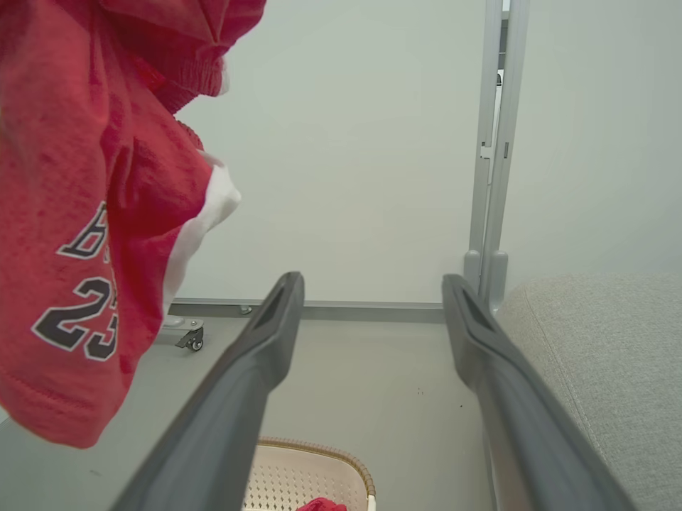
- At what distance from the camera does pixel [320, 357] appear? [cm]
- around 89.6 centimetres
- State how much farther from the camera pixel [415, 333] is than pixel [474, 92]. [cm]
- around 21.6 centimetres
- What's the z-distance of pixel [336, 336] from the camera? [cm]
- around 96.7 centimetres
- how far pixel [415, 333] from pixel [410, 361]
[cm]
- around 11.0 centimetres
- Depth reading at pixel [410, 361]? [cm]
- around 85.1 centimetres
- Need depth of pixel [332, 361] from the camera. [cm]
- around 88.1 centimetres
- Check whether the distance from the camera to pixel [405, 289] exceeds 230 centimetres.
- nope
- Distance from pixel [332, 361] to pixel [320, 357]? [cm]
- around 3.5 centimetres
